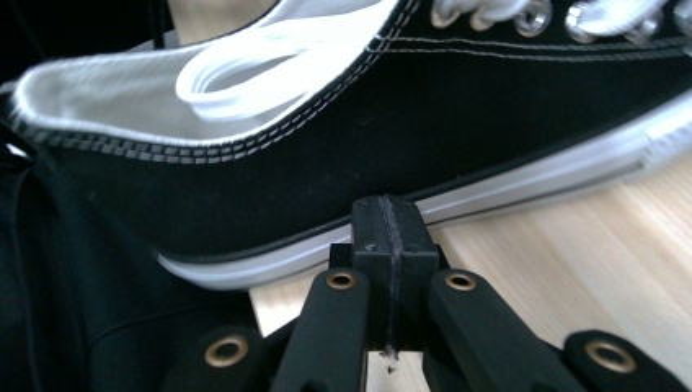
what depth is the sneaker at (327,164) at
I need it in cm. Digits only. 12.3
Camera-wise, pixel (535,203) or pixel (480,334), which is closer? pixel (480,334)
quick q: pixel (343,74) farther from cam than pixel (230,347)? Yes.
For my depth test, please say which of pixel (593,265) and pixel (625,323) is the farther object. pixel (593,265)
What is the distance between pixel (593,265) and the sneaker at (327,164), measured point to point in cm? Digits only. 10.0
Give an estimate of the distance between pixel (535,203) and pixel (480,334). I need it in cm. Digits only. 9.8
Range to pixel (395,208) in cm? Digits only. 10.2
